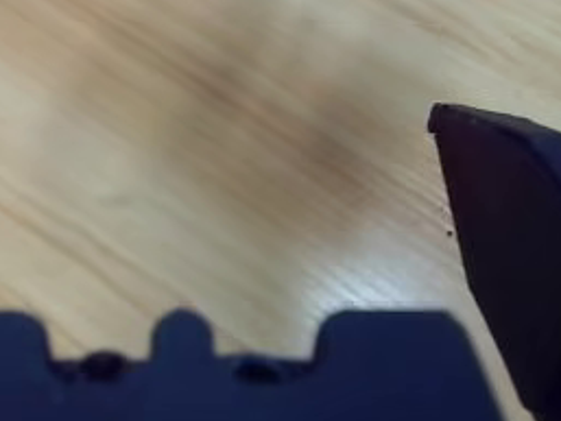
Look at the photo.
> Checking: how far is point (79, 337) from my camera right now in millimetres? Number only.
250
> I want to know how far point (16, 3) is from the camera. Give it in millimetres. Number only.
251
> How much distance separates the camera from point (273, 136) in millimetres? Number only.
250
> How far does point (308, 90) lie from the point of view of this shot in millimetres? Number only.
250
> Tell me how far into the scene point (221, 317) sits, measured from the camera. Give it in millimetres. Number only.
249
